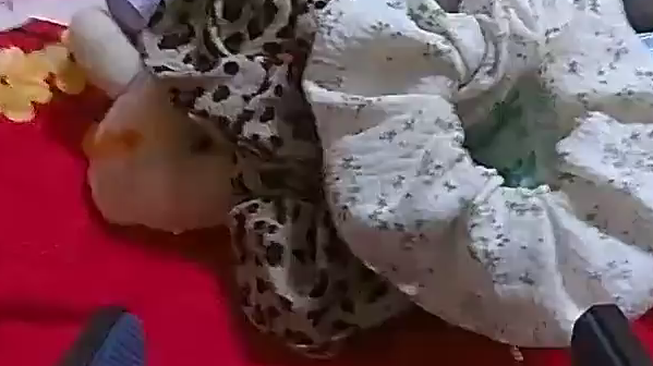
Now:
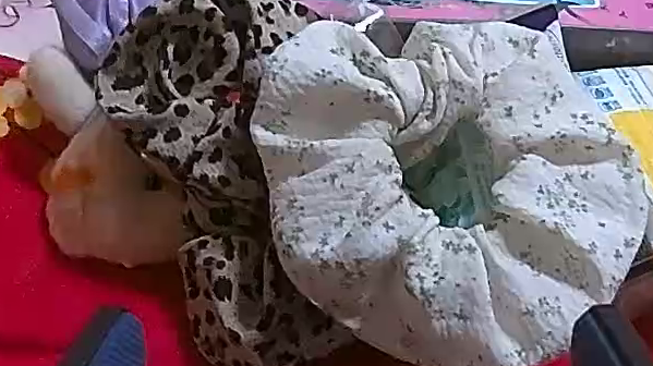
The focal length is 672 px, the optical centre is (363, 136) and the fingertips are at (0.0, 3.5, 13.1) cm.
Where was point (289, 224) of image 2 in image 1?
[345, 185]
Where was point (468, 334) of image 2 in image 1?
[533, 300]
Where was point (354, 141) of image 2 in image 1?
[414, 96]
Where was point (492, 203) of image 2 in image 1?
[556, 163]
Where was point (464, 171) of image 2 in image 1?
[527, 131]
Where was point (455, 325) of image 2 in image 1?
[519, 289]
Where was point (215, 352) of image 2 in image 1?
[266, 320]
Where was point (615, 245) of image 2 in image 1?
out of view
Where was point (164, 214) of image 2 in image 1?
[212, 177]
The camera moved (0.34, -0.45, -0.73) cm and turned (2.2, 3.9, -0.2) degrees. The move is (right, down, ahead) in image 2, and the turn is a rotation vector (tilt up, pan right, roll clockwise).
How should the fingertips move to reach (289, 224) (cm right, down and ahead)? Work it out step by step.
In image 1: (345, 185)
Lens distortion: too large to triangulate
Depth ~ 16.2 cm
Right of the camera = (x - centre x) * depth / focal length = (289 - 363) * 16.2 / 672 = -1.8 cm
Down from the camera = (y - centre y) * depth / focal length = (224 - 136) * 16.2 / 672 = 2.1 cm
From the fingertips = (right, down, depth) - fingertips = (-1.8, 2.1, 16.2) - (0.0, 3.5, 13.1) = (-1.8, -1.4, 3.1) cm
Would closing now pinch that exact spot? no
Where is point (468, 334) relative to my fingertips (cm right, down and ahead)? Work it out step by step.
In image 1: (533, 300)
Lens distortion: too large to triangulate
Depth ~ 14.8 cm
Right of the camera ~ 2.4 cm
Down from the camera ~ 4.6 cm
From the fingertips = (right, down, depth) - fingertips = (2.4, 4.6, 14.8) - (0.0, 3.5, 13.1) = (2.4, 1.1, 1.7) cm
Would closing now pinch that exact spot? maybe
